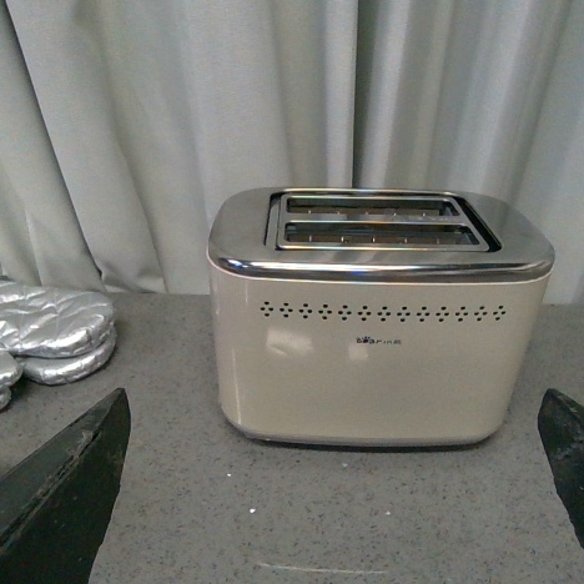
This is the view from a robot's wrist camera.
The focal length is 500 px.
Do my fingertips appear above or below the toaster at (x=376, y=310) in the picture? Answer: The fingertips appear below the toaster at (x=376, y=310) in the picture.
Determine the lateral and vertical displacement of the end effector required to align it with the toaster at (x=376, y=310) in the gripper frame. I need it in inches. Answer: Aligning the claw with the toaster at (x=376, y=310) in the tool frame takes 2 inches to the right and 4 inches down.
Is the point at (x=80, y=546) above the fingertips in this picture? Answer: No.
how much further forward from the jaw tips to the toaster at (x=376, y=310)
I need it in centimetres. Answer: The toaster at (x=376, y=310) is 21 centimetres ahead.
